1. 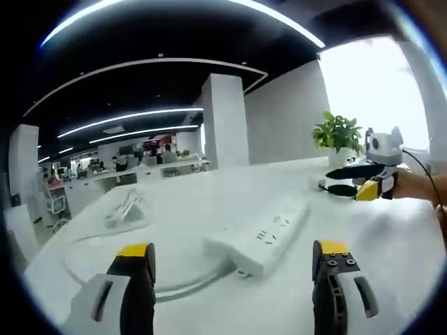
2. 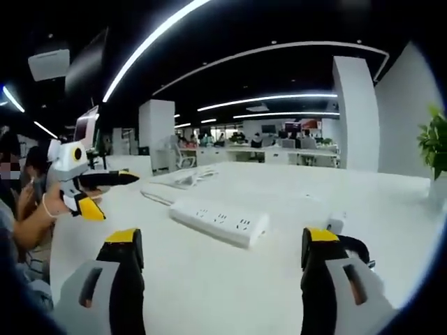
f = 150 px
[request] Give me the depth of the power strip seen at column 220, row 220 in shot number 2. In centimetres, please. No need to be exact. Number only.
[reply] 24
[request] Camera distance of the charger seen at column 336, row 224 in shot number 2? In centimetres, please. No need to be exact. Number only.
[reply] 18
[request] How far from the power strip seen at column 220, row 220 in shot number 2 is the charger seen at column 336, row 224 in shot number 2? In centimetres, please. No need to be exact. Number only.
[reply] 21
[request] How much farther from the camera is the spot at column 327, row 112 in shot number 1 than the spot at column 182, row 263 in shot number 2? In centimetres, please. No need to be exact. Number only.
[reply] 62
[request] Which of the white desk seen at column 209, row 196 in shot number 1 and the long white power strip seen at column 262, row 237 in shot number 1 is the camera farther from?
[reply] white desk
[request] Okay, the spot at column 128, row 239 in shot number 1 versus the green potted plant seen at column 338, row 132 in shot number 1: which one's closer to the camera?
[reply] spot at column 128, row 239 in shot number 1
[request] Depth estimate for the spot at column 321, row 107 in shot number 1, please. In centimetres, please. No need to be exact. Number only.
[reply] 197
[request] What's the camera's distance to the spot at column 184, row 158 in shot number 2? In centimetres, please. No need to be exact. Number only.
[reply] 315
